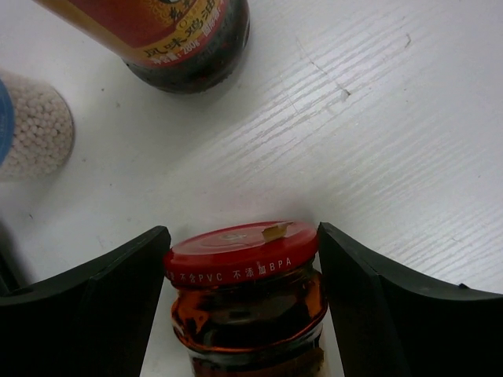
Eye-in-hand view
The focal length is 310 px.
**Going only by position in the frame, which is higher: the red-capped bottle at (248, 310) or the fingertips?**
The fingertips are higher in the frame.

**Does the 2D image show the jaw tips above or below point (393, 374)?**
In the 2D image, the jaw tips are above point (393, 374).

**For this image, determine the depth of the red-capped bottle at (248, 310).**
Roughly 10.3 centimetres.

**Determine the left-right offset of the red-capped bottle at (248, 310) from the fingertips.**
0.3 centimetres right or so.

